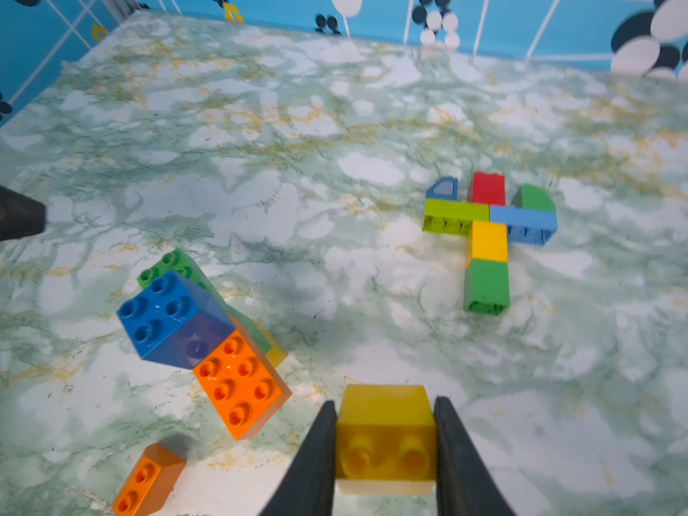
**The partly built fork located at (487,242) vs the yellow brick located at (385,440): is the first one nearer the camera?
a. No b. Yes**
a

**How far away does the point at (75,371) sit from the point where this was shot?
a. 200 mm b. 293 mm**
b

**Estimate the camera's range to the point at (633,63).
a. 214 mm b. 381 mm**
b

**Tell me how far it is between the partly built fork located at (487,242) and the point at (48,412).
a. 895 mm b. 412 mm**
b

**I'd like to know which is nearer the camera: the point at (74,68) or the point at (300,474).
a. the point at (300,474) b. the point at (74,68)**
a

**How far away from the viewer does the point at (445,499) sit?
a. 22 mm b. 12 mm c. 74 mm d. 40 mm**
c

**Calculate the distance from the point at (74,68) to the yellow brick located at (385,440).
a. 1158 mm b. 732 mm**
b

